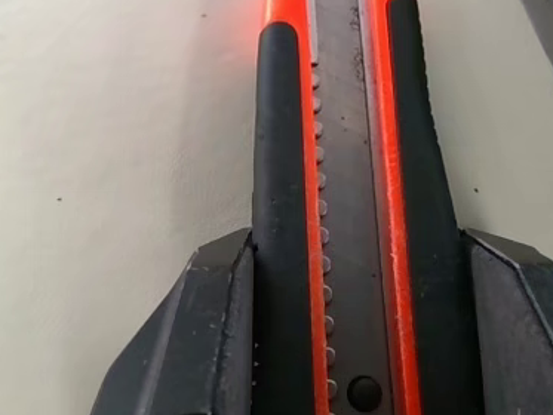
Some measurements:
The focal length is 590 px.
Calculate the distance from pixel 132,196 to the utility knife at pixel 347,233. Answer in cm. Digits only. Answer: 4.0
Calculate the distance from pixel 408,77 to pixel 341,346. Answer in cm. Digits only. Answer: 4.6
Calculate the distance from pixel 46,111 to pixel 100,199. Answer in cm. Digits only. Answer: 2.2
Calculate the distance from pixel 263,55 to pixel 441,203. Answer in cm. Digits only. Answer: 4.0
